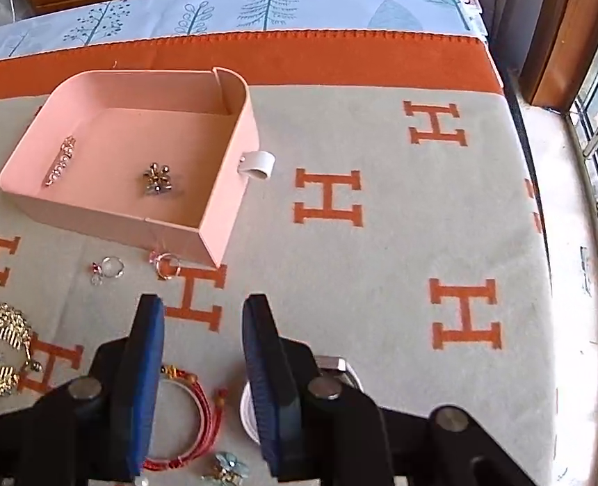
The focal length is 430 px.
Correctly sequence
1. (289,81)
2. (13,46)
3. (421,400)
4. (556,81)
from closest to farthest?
(421,400), (289,81), (13,46), (556,81)

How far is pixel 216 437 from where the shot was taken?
22.0 centimetres

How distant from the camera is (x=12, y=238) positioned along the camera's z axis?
28.5cm

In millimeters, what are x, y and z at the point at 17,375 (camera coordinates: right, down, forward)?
(-183, 97, 233)

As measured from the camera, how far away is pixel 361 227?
0.908 ft

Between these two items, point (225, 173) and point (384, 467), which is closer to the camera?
point (384, 467)

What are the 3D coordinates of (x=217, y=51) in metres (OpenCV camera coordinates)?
(-0.072, -0.180, 0.367)

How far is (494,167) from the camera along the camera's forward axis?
11.49 inches

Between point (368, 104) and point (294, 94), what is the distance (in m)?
0.062

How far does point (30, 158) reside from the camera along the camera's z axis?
0.935 ft

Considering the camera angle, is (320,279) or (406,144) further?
(406,144)

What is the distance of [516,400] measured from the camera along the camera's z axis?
22.0cm

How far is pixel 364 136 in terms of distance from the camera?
1.019 feet

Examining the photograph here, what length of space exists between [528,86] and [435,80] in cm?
61.0

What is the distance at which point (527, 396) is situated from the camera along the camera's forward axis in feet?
0.723

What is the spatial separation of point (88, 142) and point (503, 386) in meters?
0.362

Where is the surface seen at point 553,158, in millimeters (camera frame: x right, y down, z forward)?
(518, -145, 728)

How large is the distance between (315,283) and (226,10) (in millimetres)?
319

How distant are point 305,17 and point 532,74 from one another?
61.5cm

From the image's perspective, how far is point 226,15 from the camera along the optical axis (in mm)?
398

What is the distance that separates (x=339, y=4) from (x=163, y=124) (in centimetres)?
22.9

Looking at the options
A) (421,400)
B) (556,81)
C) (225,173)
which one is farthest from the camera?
(556,81)

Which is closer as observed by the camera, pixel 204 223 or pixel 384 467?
pixel 384 467
